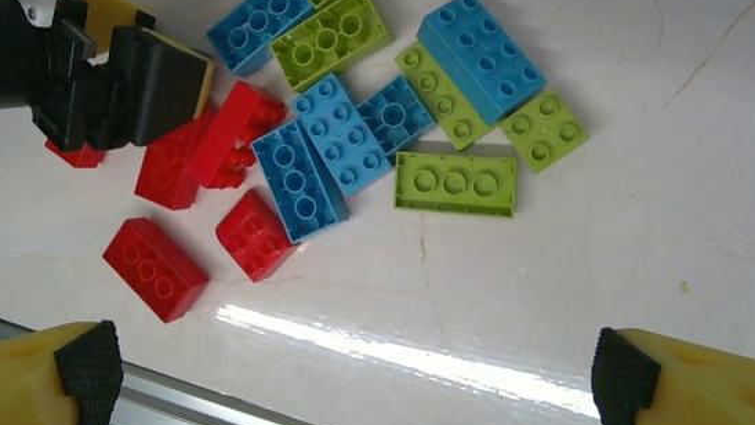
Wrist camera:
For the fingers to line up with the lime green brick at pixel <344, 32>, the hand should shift 0.006 m left.
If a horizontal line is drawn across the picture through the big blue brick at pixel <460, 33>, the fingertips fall below it.
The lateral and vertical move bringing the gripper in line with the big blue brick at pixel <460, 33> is 0.052 m right and 0.006 m up.
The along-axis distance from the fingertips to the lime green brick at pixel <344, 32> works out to 0.231 m.
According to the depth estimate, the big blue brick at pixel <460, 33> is 0.270 m from the camera.
